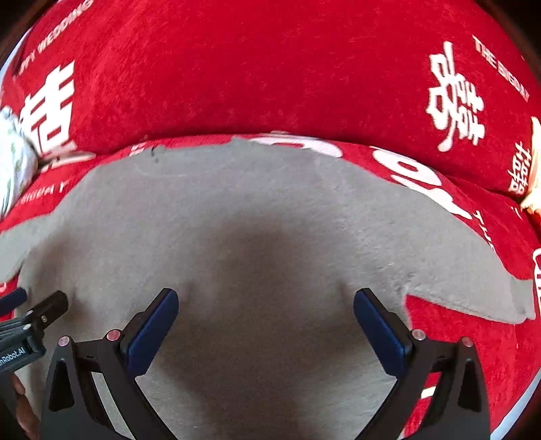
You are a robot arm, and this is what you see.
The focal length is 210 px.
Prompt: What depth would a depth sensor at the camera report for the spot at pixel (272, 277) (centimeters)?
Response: 14.3

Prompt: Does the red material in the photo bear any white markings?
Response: Yes, the red material bears white markings.

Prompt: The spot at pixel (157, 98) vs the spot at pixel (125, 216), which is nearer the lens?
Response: spot at pixel (125, 216)

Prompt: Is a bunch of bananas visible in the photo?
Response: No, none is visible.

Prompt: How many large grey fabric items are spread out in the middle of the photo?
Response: There is one large grey fabric item.

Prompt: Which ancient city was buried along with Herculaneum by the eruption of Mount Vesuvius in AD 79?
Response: The ancient Roman city of Pompeii was buried by that eruption.

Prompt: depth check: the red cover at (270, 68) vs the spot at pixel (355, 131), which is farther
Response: spot at pixel (355, 131)

